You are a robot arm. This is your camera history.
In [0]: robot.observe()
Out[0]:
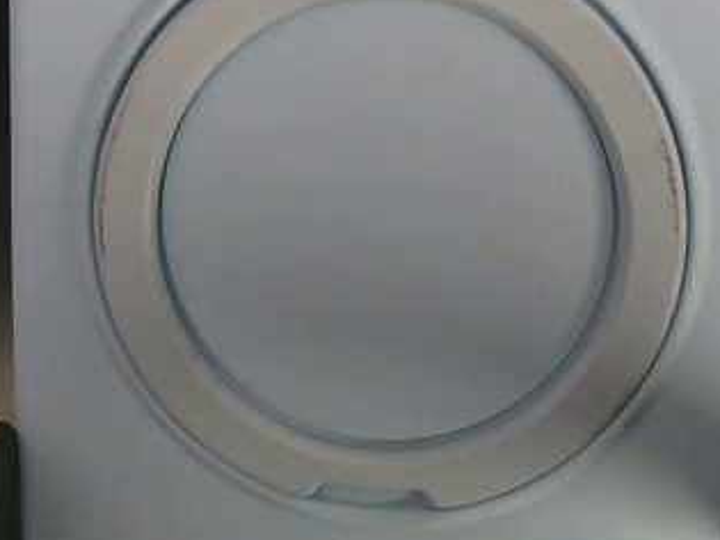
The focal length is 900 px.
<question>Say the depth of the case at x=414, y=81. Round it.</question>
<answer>about 8 cm</answer>
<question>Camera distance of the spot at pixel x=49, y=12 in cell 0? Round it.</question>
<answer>about 8 cm</answer>
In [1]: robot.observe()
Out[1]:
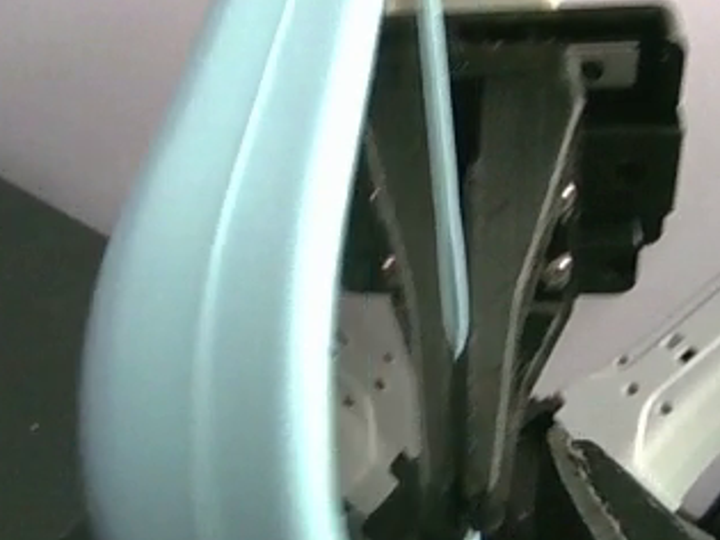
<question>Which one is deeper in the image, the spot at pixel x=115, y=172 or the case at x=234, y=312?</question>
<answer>the spot at pixel x=115, y=172</answer>
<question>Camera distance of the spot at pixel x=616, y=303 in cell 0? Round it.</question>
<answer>about 8 cm</answer>
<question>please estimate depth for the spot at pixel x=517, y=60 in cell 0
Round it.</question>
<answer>about 8 cm</answer>
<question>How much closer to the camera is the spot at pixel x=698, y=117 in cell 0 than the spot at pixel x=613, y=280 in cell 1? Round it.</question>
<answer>13 cm</answer>
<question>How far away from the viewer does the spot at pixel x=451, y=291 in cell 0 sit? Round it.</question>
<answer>about 8 cm</answer>
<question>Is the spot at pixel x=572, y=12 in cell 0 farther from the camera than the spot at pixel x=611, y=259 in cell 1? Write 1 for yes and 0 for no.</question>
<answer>0</answer>
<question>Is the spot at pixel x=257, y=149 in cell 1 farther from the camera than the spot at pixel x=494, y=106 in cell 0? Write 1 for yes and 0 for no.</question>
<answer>0</answer>
